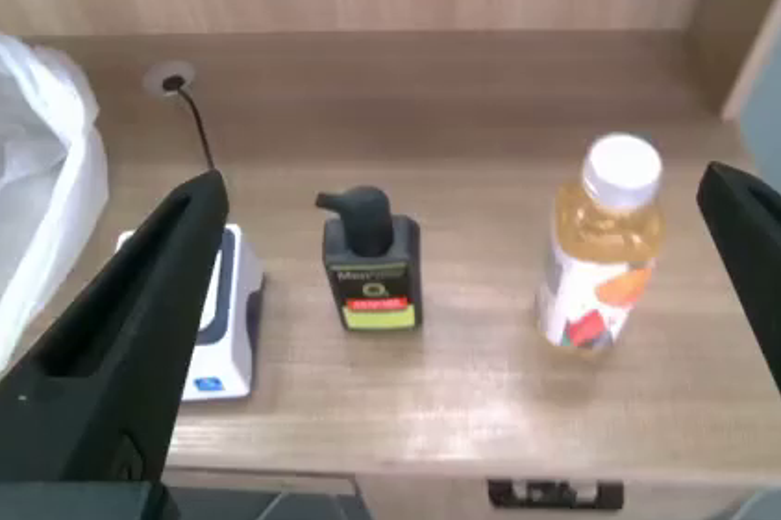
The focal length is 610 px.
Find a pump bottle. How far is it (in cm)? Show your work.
Pixel: (371, 267)
Opposite edges: (324, 266), (419, 253)
Apparent size = sqrt((419 - 324)^2 + (266 - 253)^2) = 96 px
Real size: about 6.5 cm
Distance = focal length * real size / apparent size = 610 * 6.5 / 96 = 41.3 cm
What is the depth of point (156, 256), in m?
0.102
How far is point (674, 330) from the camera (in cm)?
48.6
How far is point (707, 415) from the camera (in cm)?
44.3
